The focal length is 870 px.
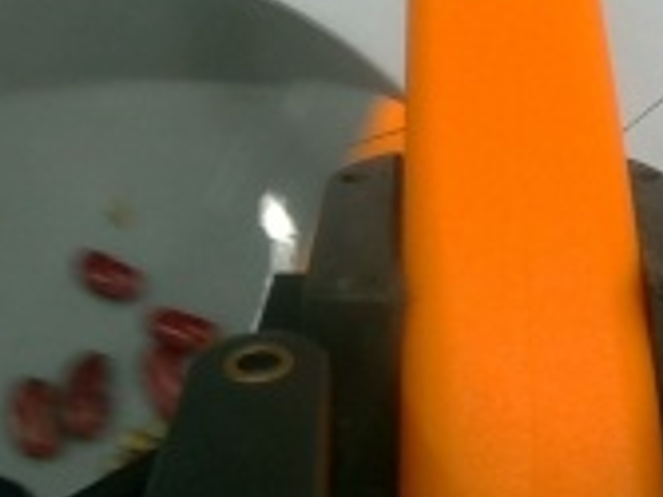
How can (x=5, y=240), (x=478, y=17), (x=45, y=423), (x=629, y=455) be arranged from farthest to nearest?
(x=5, y=240) > (x=45, y=423) > (x=478, y=17) > (x=629, y=455)

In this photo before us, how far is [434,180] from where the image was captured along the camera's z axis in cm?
8.7

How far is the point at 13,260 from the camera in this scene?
0.647ft

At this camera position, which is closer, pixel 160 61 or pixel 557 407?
pixel 557 407

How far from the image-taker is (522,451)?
0.074 meters

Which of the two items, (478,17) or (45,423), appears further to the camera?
(45,423)

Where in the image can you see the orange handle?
[530,300]

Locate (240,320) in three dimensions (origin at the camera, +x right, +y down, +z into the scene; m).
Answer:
(-0.019, 0.015, 0.186)

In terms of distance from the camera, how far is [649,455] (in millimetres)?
73

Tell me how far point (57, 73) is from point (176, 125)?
0.034 meters

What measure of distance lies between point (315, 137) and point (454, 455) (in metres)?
0.139

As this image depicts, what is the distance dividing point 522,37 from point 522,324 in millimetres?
33

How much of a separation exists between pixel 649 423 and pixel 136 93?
0.554 feet

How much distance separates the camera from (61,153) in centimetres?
21.0

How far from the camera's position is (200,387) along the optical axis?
71mm

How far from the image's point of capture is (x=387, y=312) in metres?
0.079

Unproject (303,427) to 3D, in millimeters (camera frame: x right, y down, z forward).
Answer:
(-2, 13, 65)

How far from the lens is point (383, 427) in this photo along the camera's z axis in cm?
8.1
